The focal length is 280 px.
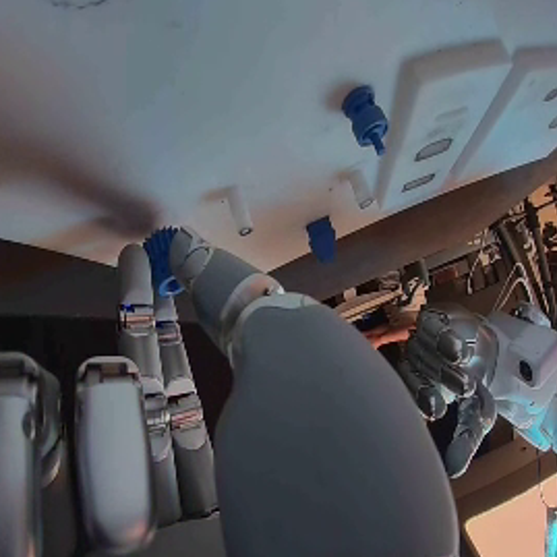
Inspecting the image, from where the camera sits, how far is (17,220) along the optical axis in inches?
2.98

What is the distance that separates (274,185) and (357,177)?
53mm

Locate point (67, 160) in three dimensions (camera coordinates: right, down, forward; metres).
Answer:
(-0.066, -0.035, 0.073)

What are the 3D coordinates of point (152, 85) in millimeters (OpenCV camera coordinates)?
(-34, -46, 71)

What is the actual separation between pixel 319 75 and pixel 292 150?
0.037m

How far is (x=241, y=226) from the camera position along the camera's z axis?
13.5 centimetres

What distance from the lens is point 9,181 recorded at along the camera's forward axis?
0.206 feet

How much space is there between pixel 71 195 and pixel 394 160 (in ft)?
0.527

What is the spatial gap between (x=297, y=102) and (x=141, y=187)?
0.215ft

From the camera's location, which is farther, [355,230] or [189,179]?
[355,230]

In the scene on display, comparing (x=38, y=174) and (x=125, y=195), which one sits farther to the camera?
(x=125, y=195)

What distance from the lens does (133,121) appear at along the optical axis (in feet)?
0.253

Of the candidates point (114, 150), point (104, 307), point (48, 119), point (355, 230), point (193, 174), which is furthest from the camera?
point (355, 230)

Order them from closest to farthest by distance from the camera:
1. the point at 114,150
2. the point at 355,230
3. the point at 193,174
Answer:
1. the point at 114,150
2. the point at 193,174
3. the point at 355,230

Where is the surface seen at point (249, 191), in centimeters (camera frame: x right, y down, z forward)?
(-1.4, -3.6, 14.3)

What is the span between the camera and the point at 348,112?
111 mm

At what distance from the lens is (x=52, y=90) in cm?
5.3

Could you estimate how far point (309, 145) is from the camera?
5.05 inches

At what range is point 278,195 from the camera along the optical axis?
0.524 feet

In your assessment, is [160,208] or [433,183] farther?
[433,183]

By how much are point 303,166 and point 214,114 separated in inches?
2.40

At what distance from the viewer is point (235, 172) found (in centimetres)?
12.5

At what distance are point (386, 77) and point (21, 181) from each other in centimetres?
13.5
